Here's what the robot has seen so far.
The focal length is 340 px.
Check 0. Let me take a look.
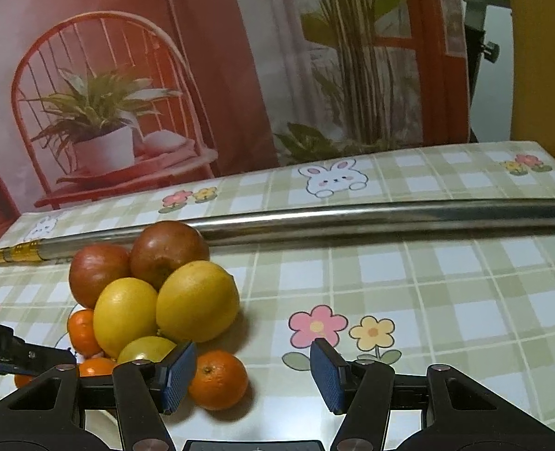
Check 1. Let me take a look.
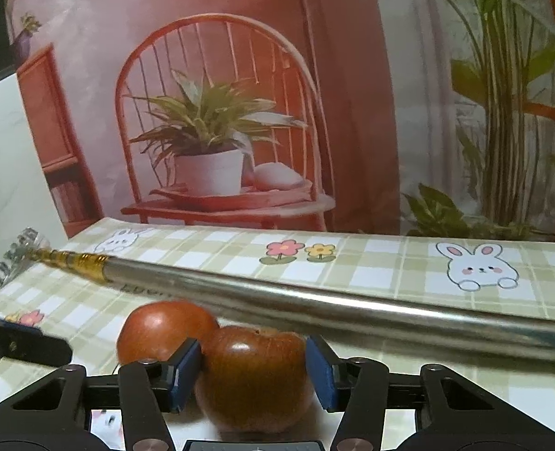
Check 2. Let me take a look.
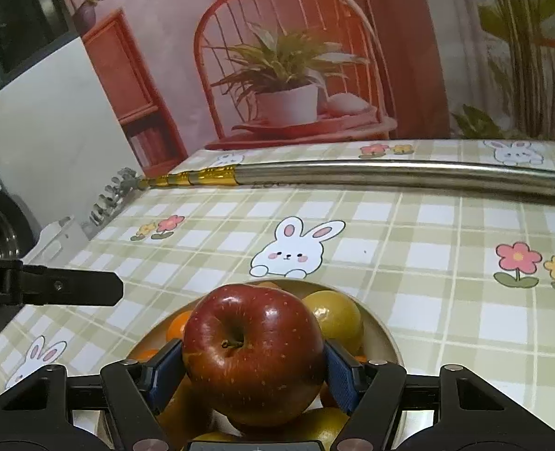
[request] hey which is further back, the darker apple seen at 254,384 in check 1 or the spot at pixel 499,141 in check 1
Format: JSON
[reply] {"answer": "spot at pixel 499,141 in check 1"}
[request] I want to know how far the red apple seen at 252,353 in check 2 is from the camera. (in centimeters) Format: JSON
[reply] {"answer_cm": 11.3}
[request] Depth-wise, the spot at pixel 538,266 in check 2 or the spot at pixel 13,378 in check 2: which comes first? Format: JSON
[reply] {"answer": "spot at pixel 538,266 in check 2"}
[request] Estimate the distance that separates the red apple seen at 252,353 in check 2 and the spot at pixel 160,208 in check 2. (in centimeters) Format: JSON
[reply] {"answer_cm": 46.0}
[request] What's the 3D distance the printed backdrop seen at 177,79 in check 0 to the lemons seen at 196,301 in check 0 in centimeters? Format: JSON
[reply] {"answer_cm": 48.8}
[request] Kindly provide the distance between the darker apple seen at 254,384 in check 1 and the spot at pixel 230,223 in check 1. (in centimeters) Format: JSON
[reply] {"answer_cm": 56.4}
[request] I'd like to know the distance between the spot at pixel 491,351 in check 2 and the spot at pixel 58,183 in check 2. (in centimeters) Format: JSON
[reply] {"answer_cm": 160.4}
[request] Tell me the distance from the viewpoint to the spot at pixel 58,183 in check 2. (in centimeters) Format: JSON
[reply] {"answer_cm": 131.4}
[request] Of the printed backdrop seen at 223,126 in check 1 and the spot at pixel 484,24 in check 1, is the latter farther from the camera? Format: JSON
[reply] {"answer": false}
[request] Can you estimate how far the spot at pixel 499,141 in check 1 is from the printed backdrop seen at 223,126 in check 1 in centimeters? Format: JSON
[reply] {"answer_cm": 45.7}
